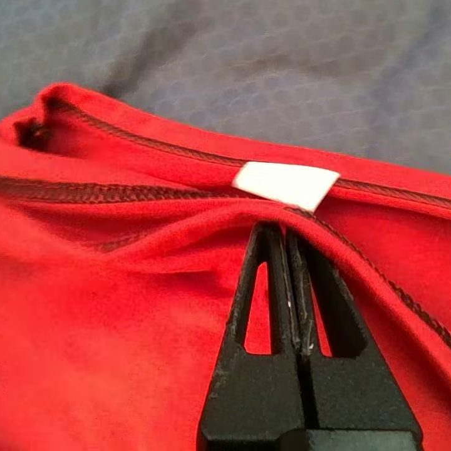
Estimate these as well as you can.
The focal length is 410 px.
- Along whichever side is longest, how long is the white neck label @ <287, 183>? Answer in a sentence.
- In real life, the white neck label @ <287, 183> is about 2.7 cm long.
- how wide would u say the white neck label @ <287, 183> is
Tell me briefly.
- The white neck label @ <287, 183> is approximately 1.2 cm in width.
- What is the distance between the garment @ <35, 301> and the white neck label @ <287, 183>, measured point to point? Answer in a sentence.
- In the real scene, the garment @ <35, 301> and the white neck label @ <287, 183> are separated by 9.2 cm, point to point.
